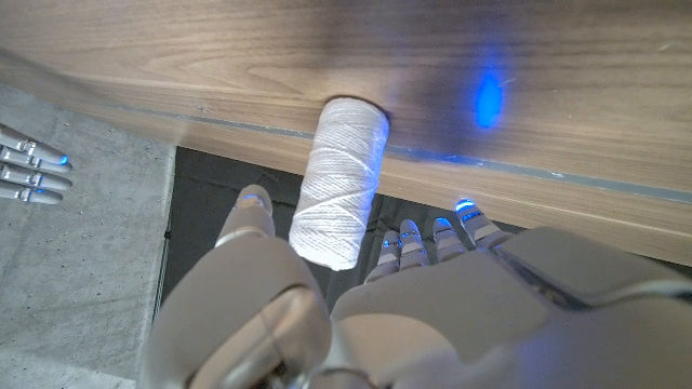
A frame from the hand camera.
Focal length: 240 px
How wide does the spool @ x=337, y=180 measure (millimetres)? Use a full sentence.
The spool @ x=337, y=180 measures 47 millimetres across.

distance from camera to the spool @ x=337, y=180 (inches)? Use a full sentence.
The camera is separated from the spool @ x=337, y=180 by 5.7 inches.

